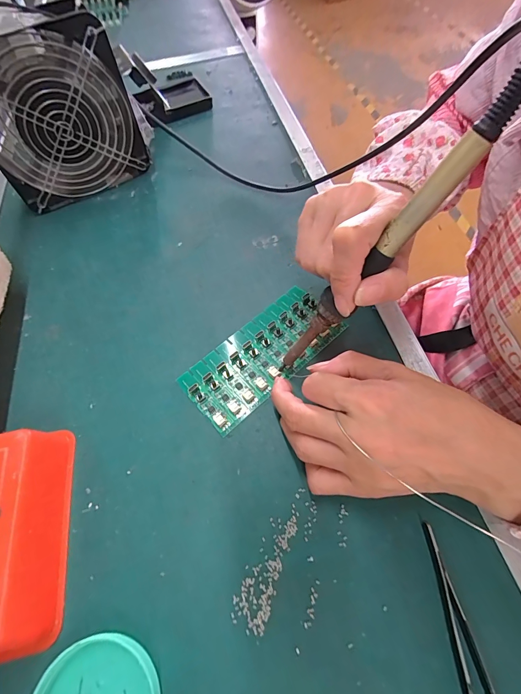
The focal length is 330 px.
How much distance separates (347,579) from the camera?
20.3 cm

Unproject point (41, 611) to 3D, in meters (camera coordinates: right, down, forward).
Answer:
(-0.126, 0.152, 0.190)

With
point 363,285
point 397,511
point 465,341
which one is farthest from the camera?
point 465,341

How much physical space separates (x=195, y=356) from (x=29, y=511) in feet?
0.49

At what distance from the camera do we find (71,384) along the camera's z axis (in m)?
0.28

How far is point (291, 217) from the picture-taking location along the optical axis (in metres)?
0.36

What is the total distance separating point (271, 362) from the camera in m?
0.28

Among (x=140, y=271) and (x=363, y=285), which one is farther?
(x=140, y=271)

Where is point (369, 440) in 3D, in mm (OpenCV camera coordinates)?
(60, 52, 186)

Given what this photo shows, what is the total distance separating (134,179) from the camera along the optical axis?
1.333 feet

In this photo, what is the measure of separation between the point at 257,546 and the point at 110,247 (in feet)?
1.03

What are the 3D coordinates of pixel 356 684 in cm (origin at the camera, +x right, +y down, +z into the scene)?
(5.1, 18.0, 18.1)

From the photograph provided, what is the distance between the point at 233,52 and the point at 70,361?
605 mm

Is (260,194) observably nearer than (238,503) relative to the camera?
No

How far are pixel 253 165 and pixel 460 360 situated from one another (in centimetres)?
33.0

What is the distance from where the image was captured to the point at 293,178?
15.45 inches

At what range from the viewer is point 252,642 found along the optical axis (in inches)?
7.47

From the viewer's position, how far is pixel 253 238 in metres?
0.35

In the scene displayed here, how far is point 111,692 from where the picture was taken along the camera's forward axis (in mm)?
181

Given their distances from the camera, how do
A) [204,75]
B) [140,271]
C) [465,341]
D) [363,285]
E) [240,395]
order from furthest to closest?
[204,75]
[465,341]
[140,271]
[240,395]
[363,285]

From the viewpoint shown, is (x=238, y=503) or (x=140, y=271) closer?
(x=238, y=503)

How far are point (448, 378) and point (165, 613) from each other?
0.34 m

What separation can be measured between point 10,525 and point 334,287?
9.14 inches
